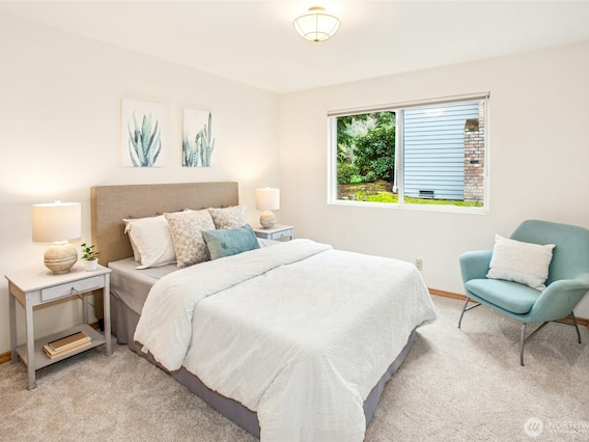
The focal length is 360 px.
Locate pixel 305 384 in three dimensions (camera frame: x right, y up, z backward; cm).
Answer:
(5, -71, -154)

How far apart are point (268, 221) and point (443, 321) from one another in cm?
219

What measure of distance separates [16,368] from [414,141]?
425 centimetres

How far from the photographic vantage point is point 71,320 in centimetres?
294

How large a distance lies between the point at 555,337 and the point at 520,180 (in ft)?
4.70

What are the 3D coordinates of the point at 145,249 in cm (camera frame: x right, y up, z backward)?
(-122, -23, -289)

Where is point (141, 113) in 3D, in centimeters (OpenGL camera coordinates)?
(-143, 100, -330)

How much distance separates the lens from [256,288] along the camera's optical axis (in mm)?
2257

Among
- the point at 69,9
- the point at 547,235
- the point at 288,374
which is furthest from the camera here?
the point at 547,235

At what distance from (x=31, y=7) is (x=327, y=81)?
2.89m

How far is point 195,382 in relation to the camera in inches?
84.7

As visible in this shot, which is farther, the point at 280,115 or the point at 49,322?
the point at 280,115

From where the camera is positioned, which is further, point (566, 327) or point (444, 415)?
point (566, 327)

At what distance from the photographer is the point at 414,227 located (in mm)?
4092

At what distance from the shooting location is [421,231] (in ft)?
13.3

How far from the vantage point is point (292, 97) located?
4864 mm

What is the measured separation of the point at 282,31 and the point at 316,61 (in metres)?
0.82

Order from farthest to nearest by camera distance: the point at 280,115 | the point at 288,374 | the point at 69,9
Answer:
the point at 280,115 > the point at 69,9 > the point at 288,374

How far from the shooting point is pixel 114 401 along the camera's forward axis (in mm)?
2144

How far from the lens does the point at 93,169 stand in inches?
119

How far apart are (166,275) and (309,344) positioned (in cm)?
143

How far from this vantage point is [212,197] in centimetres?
395

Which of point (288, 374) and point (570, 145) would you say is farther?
point (570, 145)
